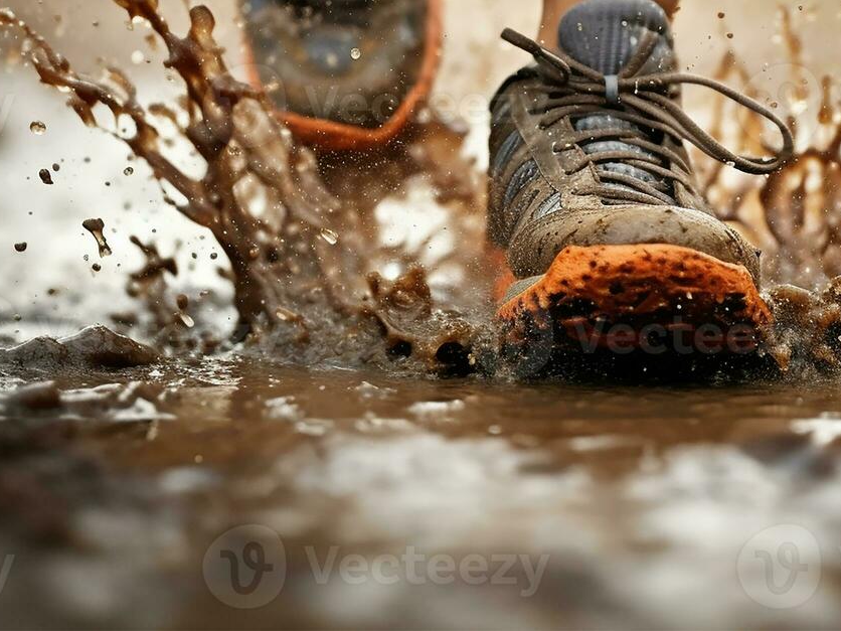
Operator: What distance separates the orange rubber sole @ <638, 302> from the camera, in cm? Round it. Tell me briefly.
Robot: It's about 63 cm away.
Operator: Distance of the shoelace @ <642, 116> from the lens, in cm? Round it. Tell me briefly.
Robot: Roughly 76 cm from the viewpoint.
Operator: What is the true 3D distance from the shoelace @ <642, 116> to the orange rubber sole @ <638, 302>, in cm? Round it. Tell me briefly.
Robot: Somewhere around 14 cm.
